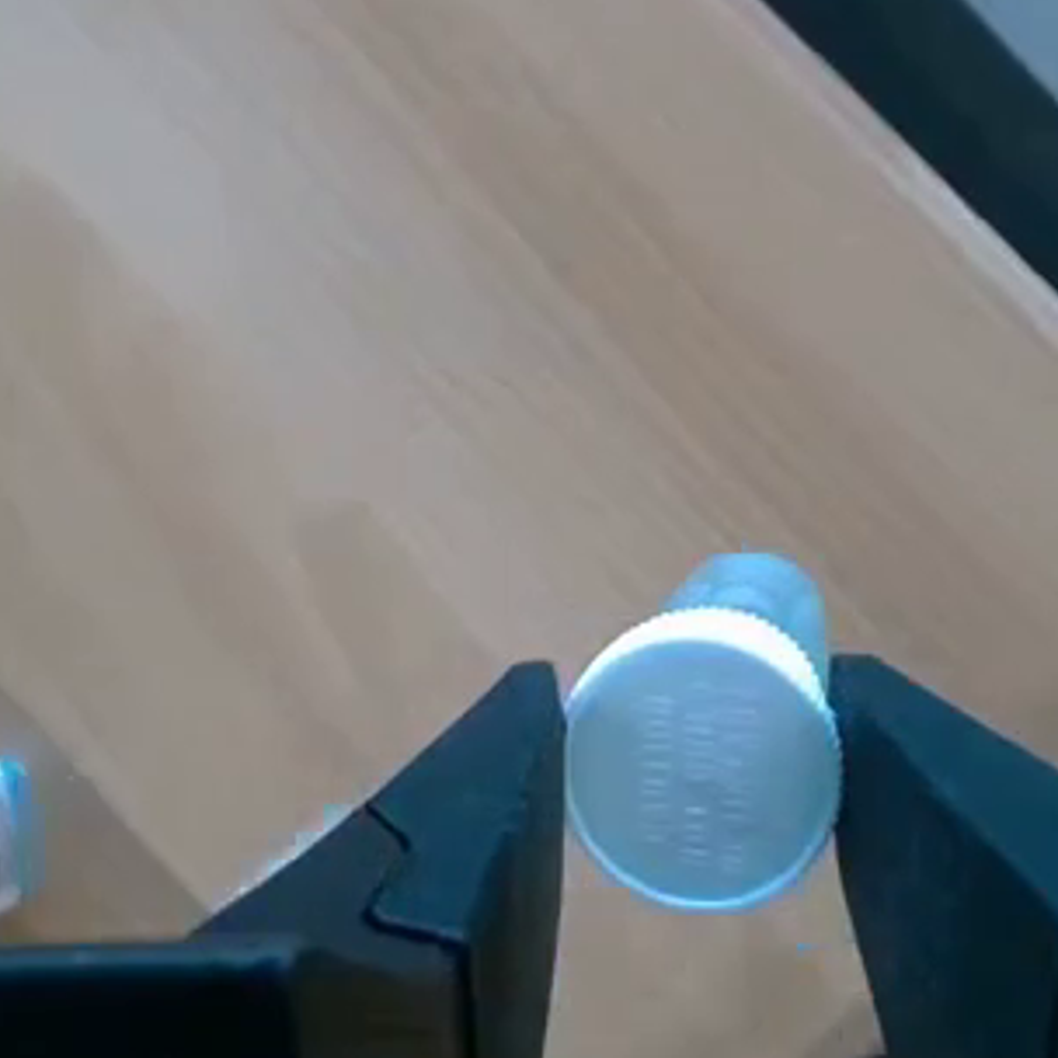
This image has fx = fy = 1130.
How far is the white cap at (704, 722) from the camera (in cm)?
9.8
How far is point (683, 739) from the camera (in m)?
0.099
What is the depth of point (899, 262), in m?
0.206
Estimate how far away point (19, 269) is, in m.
0.227
